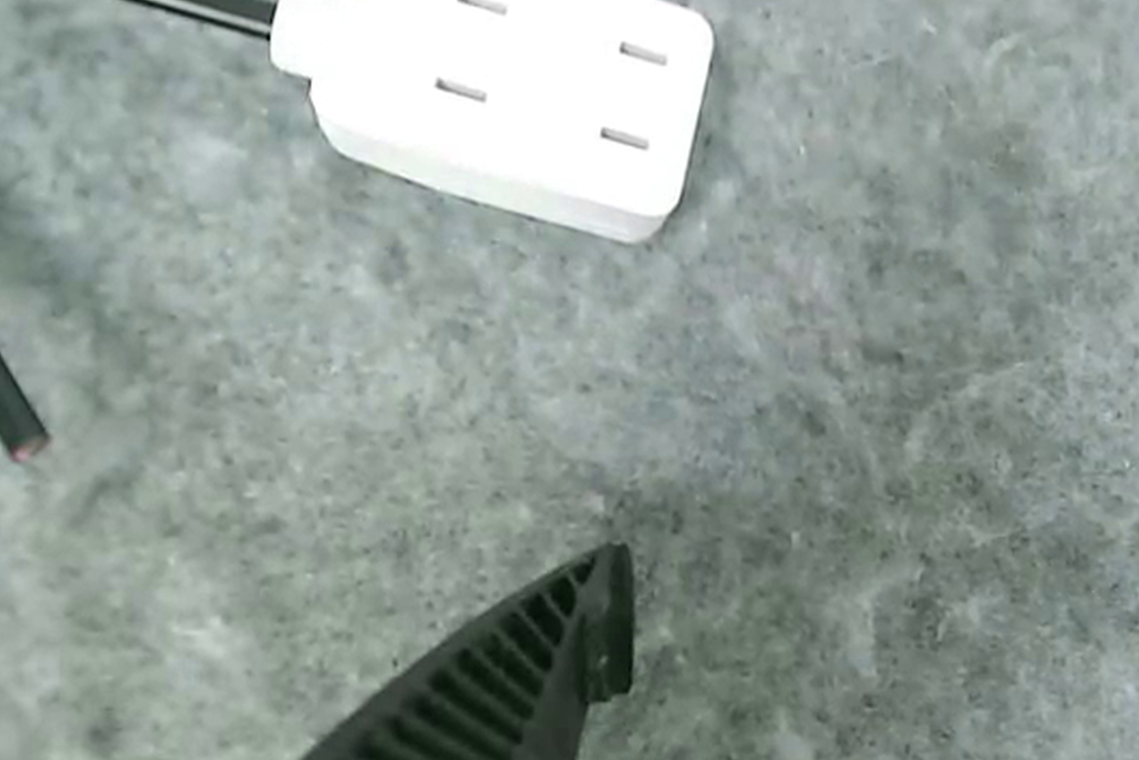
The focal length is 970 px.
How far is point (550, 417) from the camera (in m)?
0.15
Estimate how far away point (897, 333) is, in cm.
16.2
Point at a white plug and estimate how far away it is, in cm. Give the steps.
Location: (487, 74)
Edges: (277, 12), (693, 134)
Size in the image = √((693 − 277)² + (134 − 12)²) = 434 px
Real size ≈ 5.6 cm
Distance from the camera = focal length × real size ÷ size in the image = 970 × 5.6 ÷ 434 = 12.5 cm
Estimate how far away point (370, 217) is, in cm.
14.3
